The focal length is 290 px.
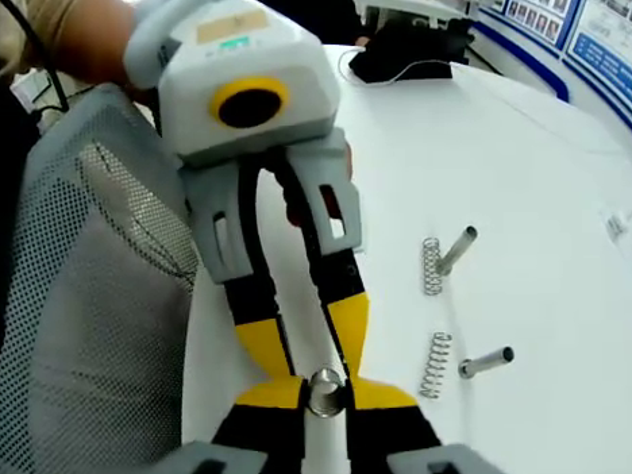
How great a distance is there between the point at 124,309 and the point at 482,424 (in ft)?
1.020

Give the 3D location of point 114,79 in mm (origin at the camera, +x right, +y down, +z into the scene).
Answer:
(-174, -136, 170)

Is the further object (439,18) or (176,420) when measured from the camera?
(439,18)

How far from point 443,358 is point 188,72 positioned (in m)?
0.239

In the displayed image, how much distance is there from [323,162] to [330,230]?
3.3cm

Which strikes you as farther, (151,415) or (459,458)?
(151,415)

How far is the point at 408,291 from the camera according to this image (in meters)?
0.228

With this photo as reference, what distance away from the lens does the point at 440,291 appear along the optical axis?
0.227 m

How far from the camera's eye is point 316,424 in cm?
16.9

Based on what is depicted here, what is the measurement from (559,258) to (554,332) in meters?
0.101

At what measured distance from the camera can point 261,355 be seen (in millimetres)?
129

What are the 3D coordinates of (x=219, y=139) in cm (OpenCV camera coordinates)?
(-4.0, -4.0, 10.9)

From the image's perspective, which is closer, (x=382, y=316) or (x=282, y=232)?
(x=382, y=316)

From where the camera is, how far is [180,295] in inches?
11.89

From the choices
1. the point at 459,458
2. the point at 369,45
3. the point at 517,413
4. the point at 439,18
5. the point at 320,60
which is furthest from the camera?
the point at 439,18

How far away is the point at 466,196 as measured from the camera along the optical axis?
293mm

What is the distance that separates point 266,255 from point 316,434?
0.151 meters

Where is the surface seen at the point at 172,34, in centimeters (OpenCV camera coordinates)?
(-5.4, -7.6, 7.6)

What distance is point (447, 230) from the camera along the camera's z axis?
0.265m

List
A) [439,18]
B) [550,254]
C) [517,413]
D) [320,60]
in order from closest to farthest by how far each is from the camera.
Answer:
[320,60]
[517,413]
[550,254]
[439,18]

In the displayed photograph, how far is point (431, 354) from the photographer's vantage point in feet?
0.648

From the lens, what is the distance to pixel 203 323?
0.683ft

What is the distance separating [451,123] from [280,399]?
43.7 cm
